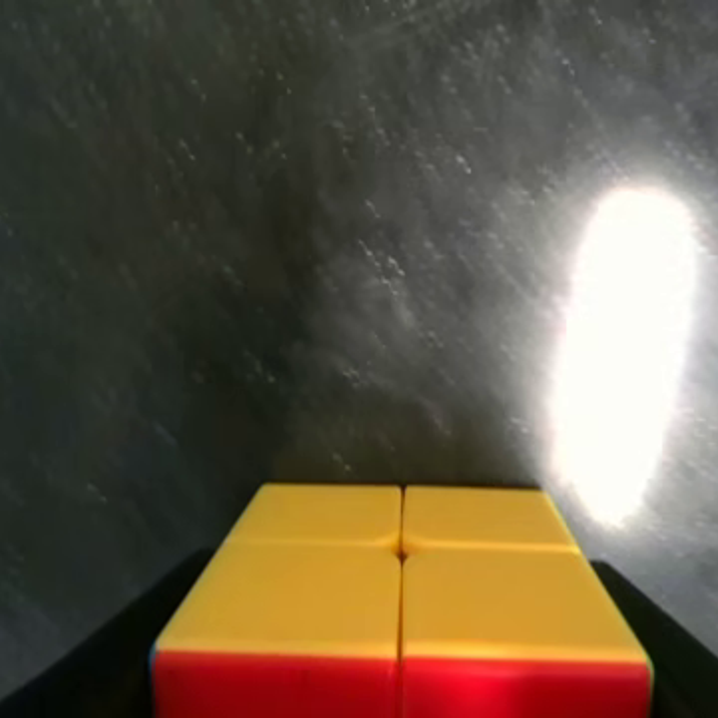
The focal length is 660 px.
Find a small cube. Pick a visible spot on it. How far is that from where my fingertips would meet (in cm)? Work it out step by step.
Where the fingertips would meet: pixel (404, 566), depth ≈ 9.9 cm
Small cube: pixel (413, 611), depth ≈ 7.3 cm
Ahead = object depth - fingertip depth = 7.3 - 9.9 = -2.6 cm
Right of the fingertips ≈ 0.1 cm
Down from the fingertips ≈ -0.3 cm
Distance = sqrt(ahead^2 + right^2 + down^2) = sqrt((-2.6)^2 + 0.1^2 + (-0.3)^2) = 2.6 cm
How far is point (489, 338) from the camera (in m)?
0.108
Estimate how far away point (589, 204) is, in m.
0.105
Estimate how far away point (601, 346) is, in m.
0.108
